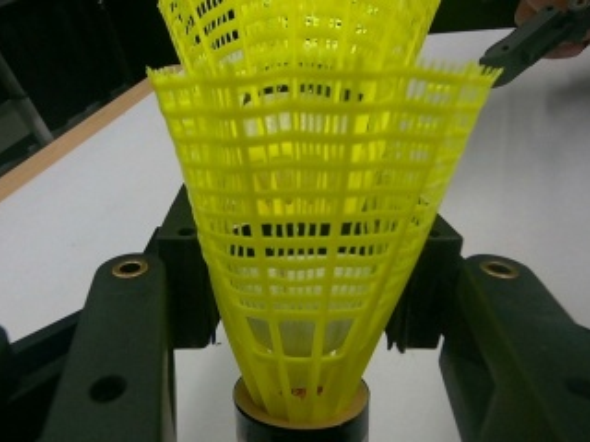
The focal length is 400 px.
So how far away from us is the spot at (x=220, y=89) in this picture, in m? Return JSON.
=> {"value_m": 0.057}
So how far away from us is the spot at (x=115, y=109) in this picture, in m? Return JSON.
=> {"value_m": 0.524}
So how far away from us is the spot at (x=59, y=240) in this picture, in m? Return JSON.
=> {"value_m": 0.287}
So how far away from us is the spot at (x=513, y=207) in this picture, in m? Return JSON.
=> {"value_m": 0.248}
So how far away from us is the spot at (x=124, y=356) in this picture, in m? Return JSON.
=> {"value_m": 0.055}
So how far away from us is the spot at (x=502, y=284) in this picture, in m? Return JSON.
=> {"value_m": 0.076}
